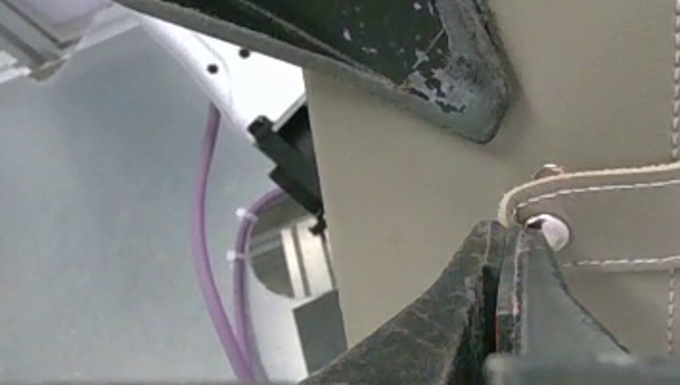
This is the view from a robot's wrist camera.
Please determine whether point (384,364) is closer to the camera than point (502,267). -> yes
Which is farther away in this picture, point (631,173) or point (297,146)? -> Point (297,146) lies farther out.
Are the camera and point (115,345) separated by more than 100 centimeters? -> no
Give me the depth of point (546,46). [cm] -> I'd say 13.7 centimeters.
